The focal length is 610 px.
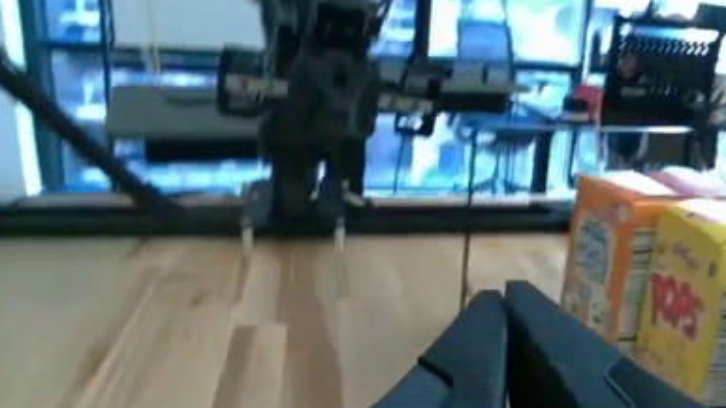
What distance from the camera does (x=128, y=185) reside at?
0.728 m

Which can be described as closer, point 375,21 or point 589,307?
point 589,307

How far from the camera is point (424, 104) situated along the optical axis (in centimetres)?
53.8

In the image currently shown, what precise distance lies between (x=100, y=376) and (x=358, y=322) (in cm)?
20.1

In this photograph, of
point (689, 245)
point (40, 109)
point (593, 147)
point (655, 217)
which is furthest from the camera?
point (593, 147)

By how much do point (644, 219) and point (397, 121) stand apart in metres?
0.267

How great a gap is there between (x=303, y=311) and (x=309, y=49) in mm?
231

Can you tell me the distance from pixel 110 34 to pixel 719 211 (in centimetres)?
308.8

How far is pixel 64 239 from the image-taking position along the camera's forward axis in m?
0.740

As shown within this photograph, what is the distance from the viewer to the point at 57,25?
3.061m

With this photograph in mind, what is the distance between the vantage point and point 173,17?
2969 mm

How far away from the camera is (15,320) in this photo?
0.551m

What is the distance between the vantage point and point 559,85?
11.629 ft

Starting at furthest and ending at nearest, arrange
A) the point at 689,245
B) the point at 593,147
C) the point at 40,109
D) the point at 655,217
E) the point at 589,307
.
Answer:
the point at 593,147 > the point at 40,109 > the point at 589,307 > the point at 655,217 > the point at 689,245

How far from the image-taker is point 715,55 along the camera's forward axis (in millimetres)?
2228

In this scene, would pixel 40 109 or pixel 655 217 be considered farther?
pixel 40 109

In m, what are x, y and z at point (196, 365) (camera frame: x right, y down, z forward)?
(-0.123, 0.122, 0.483)

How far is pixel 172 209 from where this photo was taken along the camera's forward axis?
747mm

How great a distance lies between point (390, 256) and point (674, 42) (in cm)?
201.2

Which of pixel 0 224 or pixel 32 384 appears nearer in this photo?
pixel 32 384

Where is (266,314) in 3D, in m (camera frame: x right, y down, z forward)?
(-0.083, 0.098, 0.560)

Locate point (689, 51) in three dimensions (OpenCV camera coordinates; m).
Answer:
(1.264, -0.593, 2.213)

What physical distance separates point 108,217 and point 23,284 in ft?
0.496
